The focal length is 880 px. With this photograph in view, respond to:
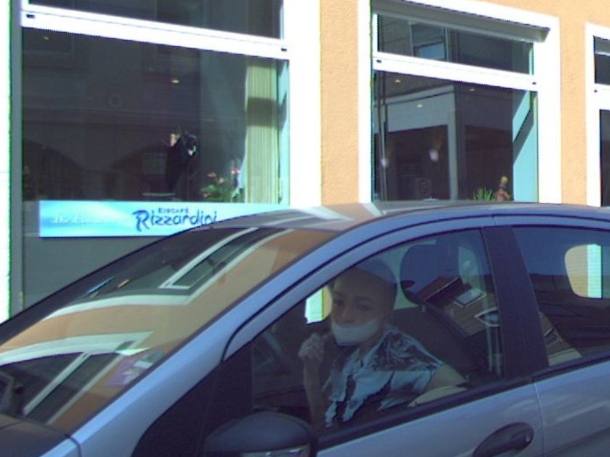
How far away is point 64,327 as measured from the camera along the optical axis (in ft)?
10.5

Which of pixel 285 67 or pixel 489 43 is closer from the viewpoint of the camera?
pixel 285 67

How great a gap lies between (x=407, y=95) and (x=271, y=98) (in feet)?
19.5

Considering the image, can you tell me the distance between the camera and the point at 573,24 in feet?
24.2

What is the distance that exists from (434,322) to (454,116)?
8355 millimetres

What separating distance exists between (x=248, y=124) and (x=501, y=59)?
10.5 ft

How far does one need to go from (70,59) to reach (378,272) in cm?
859

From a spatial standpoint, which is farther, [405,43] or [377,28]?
[405,43]

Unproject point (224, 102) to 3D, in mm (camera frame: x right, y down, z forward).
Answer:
(-619, -969, 7237)

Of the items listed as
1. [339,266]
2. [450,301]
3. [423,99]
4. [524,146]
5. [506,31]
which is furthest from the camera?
[423,99]

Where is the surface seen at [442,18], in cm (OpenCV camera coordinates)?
(108, -159, 684)

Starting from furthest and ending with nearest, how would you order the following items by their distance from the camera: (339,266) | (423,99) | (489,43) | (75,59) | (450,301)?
(423,99)
(75,59)
(489,43)
(450,301)
(339,266)

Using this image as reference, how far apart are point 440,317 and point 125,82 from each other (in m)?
7.66

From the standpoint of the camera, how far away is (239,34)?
6.01 meters

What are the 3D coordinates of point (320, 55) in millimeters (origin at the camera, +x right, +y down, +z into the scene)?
(127, -1160, 6206)

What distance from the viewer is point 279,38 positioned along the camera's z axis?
616 centimetres

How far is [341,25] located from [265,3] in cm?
62

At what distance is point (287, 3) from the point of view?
6.09 meters

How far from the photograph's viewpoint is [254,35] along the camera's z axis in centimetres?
606

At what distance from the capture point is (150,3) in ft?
25.6

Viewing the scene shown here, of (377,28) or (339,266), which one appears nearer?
(339,266)

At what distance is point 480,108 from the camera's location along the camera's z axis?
1212cm

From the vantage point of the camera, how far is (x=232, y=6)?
7.10 m
